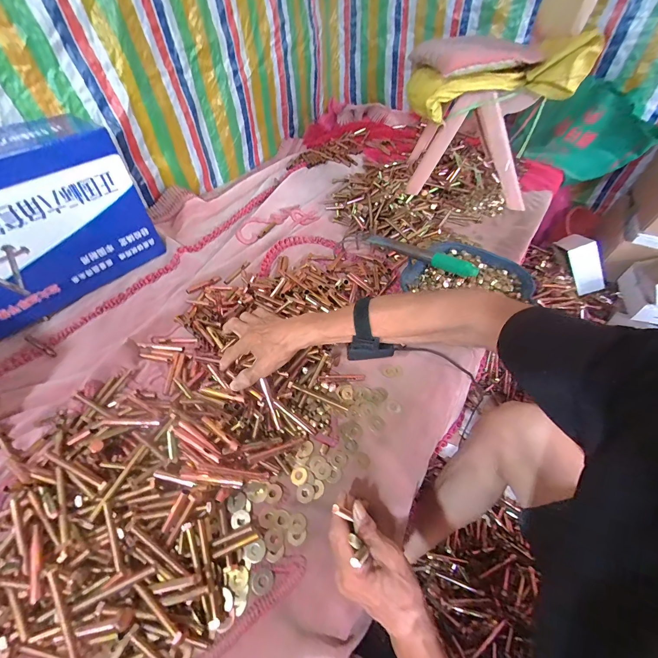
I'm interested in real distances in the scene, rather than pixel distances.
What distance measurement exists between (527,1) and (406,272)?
3.993 ft

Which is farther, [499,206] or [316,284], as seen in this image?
[499,206]

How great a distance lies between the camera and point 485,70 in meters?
0.697

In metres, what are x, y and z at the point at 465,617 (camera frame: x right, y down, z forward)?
(0.255, 0.540, 0.578)

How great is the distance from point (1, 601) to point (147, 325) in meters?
0.416

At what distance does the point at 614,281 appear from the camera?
1.043 metres

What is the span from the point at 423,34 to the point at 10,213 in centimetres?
131.7

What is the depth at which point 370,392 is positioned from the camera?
1.740ft

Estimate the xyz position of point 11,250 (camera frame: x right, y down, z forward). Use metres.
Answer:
(-0.599, -0.148, 0.582)

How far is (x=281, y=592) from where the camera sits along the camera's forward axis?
35.8cm

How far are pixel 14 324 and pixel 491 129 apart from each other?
1.264m

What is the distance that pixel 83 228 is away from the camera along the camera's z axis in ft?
2.180

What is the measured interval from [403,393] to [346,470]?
0.538 ft

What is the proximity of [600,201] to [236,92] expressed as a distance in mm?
1416

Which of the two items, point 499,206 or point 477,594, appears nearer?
point 477,594

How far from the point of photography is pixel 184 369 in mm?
576

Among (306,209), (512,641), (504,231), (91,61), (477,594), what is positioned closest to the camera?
(512,641)

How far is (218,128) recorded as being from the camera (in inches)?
39.19

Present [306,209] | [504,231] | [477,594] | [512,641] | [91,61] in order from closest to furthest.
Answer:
[512,641], [477,594], [91,61], [504,231], [306,209]

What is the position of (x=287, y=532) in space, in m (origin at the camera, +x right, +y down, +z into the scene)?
(-0.054, 0.263, 0.400)

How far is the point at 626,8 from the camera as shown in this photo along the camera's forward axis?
0.947 m

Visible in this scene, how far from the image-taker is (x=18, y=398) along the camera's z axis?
0.551 m

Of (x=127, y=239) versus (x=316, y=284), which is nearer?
(x=316, y=284)
